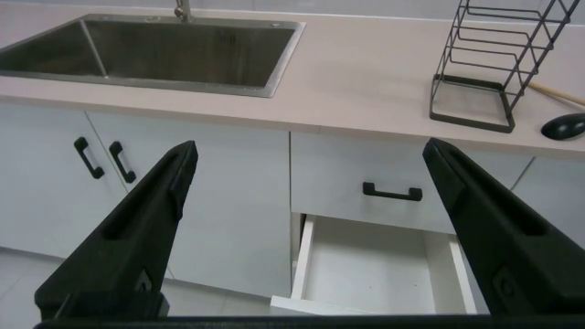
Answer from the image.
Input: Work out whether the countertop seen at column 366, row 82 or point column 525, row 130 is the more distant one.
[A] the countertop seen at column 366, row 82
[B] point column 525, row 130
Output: [A]
